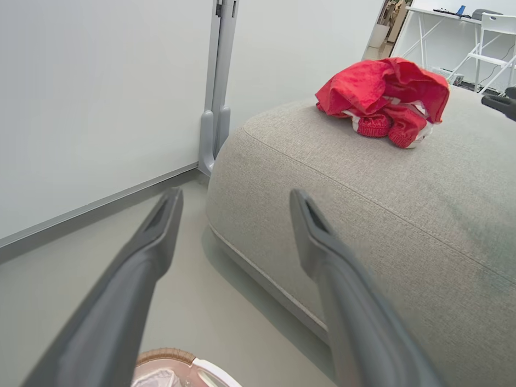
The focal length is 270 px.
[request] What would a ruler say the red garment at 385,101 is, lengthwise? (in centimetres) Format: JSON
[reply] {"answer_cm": 16.4}
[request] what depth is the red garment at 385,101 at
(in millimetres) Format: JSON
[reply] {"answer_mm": 390}
